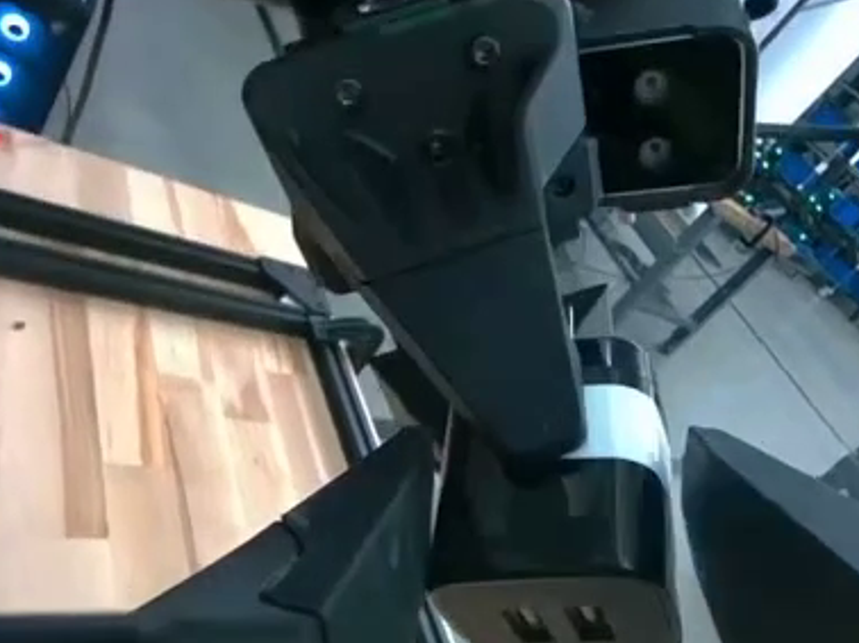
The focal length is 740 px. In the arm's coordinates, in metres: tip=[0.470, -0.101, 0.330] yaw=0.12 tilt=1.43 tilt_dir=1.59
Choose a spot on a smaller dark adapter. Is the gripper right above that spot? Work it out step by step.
Smaller dark adapter: pixel (548, 580)
Spot straight below the gripper: (575, 462)
Gap right in the image: about -0.003 m
Gap up in the image: about -0.021 m
Image right, in the arm's axes = (cos(yaw), sin(yaw)) = (cos(0.12), sin(0.12)) = (0.993, 0.120)
Image up, in the arm's axes = (-sin(yaw), cos(yaw)) = (-0.120, 0.993)
Move = gap right * image right + gap up * image up = -0.003 * (0.993, 0.120) + (-0.021) * (-0.120, 0.993) = (0.000, -0.021) m
Goal = tip + move = (0.470, -0.101) + (0.000, -0.021) = (0.470, -0.122) m
Distance to move = sqrt(0.000^2 + (-0.021)^2) = 0.021 m
Lined up (within 0.02 m)? 0.021 >= 0.02, so no
